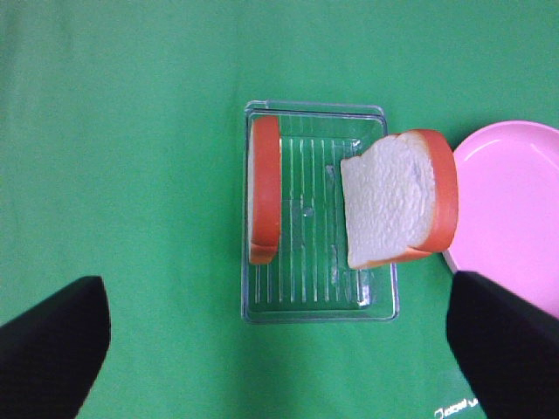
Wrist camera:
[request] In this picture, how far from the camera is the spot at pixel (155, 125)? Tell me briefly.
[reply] The z-distance from the camera to the spot at pixel (155, 125) is 0.424 m.
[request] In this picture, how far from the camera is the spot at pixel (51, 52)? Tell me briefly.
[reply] The z-distance from the camera to the spot at pixel (51, 52) is 0.425 m.
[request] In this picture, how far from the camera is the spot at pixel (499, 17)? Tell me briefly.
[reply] The z-distance from the camera to the spot at pixel (499, 17) is 0.524 m.
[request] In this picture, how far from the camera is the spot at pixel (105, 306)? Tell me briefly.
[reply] The z-distance from the camera to the spot at pixel (105, 306) is 0.119 m.
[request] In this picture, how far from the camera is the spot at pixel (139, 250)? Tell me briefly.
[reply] The z-distance from the camera to the spot at pixel (139, 250) is 0.394 m.
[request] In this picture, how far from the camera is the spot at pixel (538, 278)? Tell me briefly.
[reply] The z-distance from the camera to the spot at pixel (538, 278) is 0.443 m.
